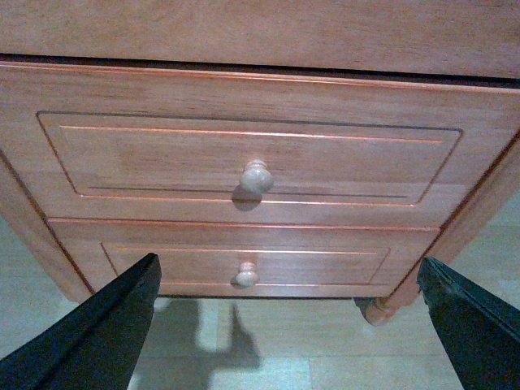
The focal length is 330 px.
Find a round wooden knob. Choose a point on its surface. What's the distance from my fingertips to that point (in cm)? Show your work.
Where the fingertips would meet: pixel (288, 268), depth ≈ 10.2 cm
Round wooden knob: pixel (257, 180), depth ≈ 23.5 cm
Ahead = object depth - fingertip depth = 23.5 - 10.2 = 13.3 cm
Right of the fingertips ≈ -1.1 cm
Down from the fingertips ≈ -3.5 cm
Total distance = √(ahead² + right² + down²) = √(13.3² + (-1.1)² + (-3.5)²) = 13.8 cm
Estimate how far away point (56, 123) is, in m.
0.217
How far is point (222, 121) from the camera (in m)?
0.218
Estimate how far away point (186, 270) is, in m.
0.361
